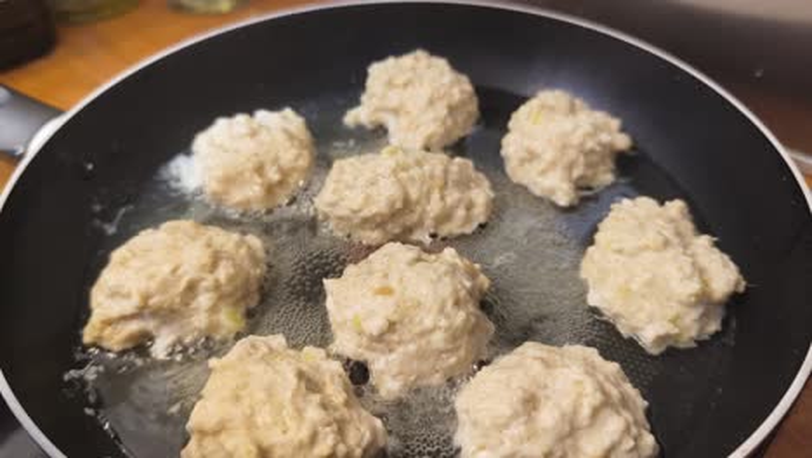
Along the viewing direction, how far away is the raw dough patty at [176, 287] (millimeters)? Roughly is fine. It's roughly 359 mm from the lens.
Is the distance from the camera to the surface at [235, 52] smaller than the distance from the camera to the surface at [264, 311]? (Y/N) N
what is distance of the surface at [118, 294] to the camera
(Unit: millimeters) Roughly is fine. I'd estimate 360 mm.
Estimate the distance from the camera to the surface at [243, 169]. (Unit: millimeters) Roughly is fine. I'd say 400 mm.
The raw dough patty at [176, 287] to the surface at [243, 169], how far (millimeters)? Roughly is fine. The distance is about 60 mm.
